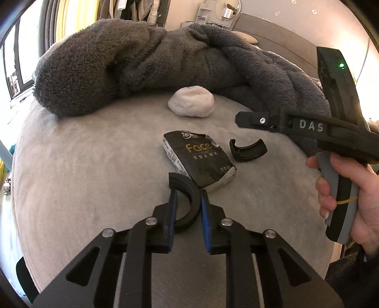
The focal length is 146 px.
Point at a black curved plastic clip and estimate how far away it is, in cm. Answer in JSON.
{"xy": [195, 200], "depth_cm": 10.6}
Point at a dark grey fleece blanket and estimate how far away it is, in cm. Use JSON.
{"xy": [118, 61], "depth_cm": 14.7}
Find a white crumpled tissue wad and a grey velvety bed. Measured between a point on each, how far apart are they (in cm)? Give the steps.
White crumpled tissue wad: pixel (191, 104), depth ≈ 19.9 cm
Grey velvety bed: pixel (83, 166), depth ≈ 11.6 cm
Offset in the image plane ≈ 13.7 cm
Depth offset = 19.9 - 11.6 = 8.3 cm
Straight-line distance = √(offset in the image plane² + depth offset²) = √(13.7² + 8.3²) = 16.0 cm
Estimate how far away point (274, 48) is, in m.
1.043
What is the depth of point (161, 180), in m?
0.132
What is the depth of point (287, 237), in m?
0.111
